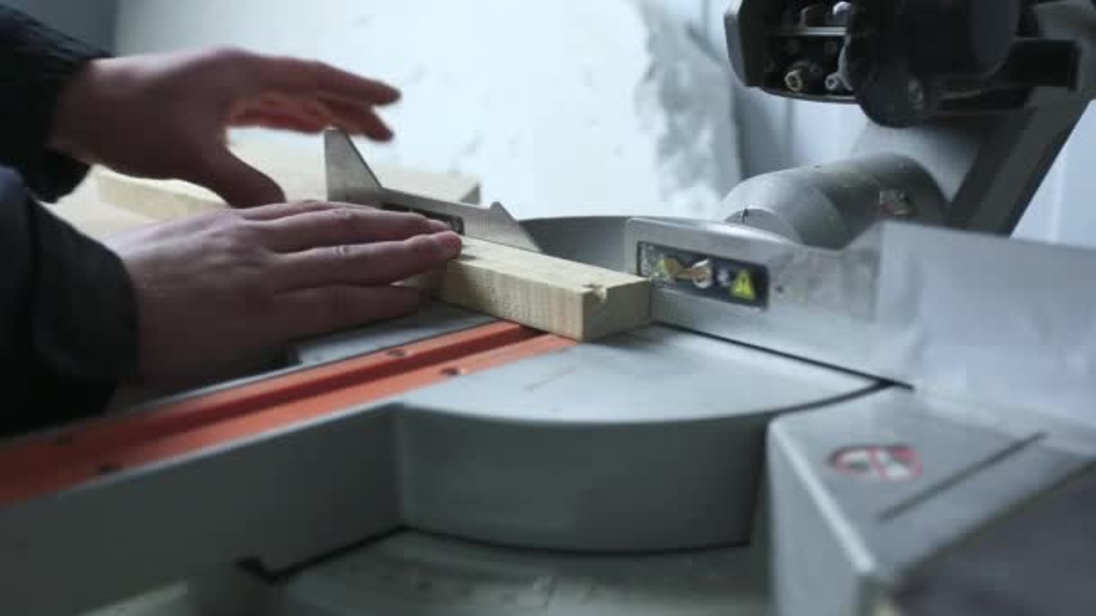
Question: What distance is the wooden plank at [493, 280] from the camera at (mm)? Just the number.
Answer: 998

